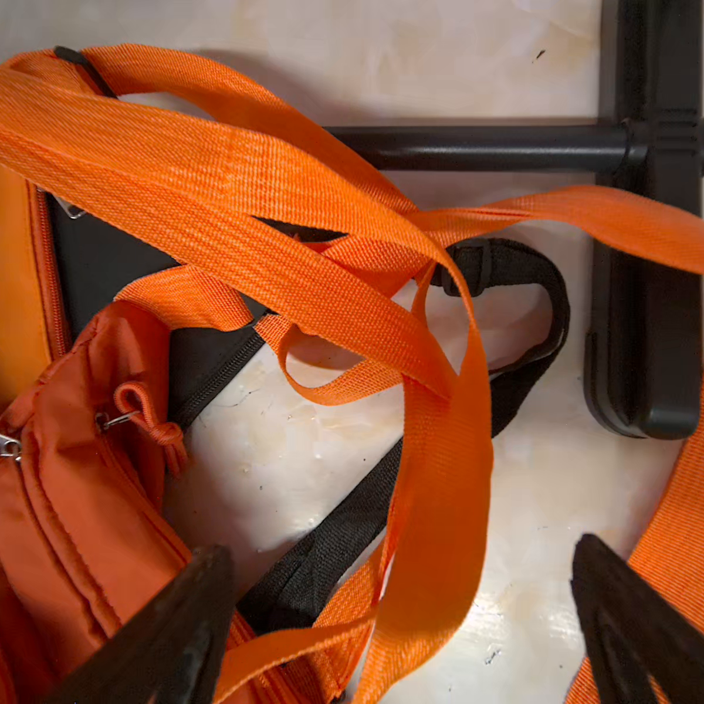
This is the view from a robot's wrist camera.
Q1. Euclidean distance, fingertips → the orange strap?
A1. Roughly 14.2 centimeters

